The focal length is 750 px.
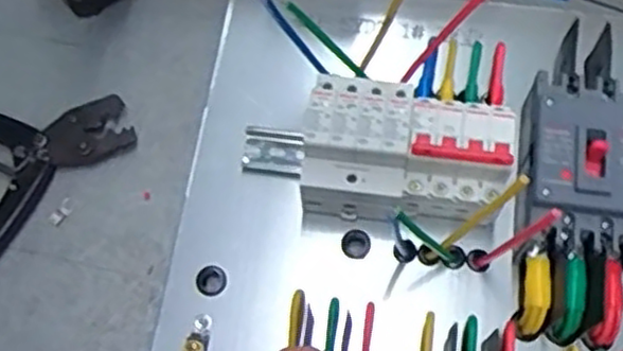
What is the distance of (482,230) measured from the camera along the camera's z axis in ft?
1.804

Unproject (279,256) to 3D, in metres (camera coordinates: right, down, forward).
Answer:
(-0.024, 0.060, 0.556)

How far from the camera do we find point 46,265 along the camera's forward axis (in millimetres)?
560

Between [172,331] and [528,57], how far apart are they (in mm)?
355

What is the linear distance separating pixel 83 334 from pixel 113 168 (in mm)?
132

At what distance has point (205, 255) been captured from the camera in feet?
1.809

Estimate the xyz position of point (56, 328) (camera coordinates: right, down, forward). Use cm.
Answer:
(-18.8, 11.2, 54.4)

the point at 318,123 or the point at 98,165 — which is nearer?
the point at 318,123

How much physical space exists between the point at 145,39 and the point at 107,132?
0.309 feet

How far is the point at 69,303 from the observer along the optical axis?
55.0 cm

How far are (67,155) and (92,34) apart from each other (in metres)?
0.118

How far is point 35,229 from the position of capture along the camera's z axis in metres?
0.568

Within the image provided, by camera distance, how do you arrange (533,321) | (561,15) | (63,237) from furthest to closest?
(561,15) → (63,237) → (533,321)

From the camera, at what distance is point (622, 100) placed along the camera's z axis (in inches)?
21.09

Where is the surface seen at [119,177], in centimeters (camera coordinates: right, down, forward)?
(-15.1, 0.2, 58.7)

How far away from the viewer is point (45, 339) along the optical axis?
0.541 metres

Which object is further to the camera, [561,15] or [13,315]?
[561,15]

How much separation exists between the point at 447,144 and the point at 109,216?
0.264 meters

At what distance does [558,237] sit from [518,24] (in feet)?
0.699

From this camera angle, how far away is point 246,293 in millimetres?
546

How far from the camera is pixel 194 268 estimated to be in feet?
1.792

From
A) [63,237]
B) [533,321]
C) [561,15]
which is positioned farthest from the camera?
[561,15]
